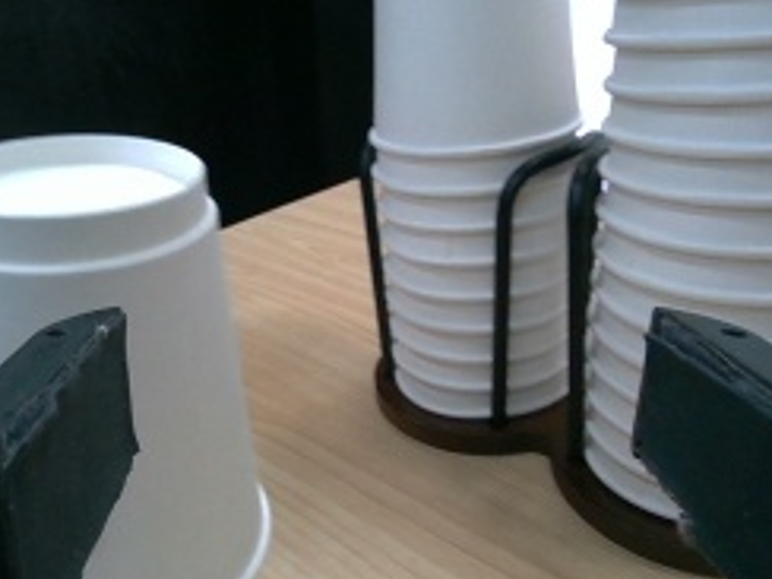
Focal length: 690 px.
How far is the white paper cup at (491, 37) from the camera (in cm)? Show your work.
Real span ≈ 7.3 cm
Edge pixels: (374, 37), (571, 37)
Apparent span = 571 − 374 = 197 px
Distance from the camera = focal length × real span ÷ apparent span = 690 × 7.3 ÷ 197 = 25.6 cm
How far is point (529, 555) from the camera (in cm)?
25.1
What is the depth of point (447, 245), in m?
0.272
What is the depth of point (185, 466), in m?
0.183
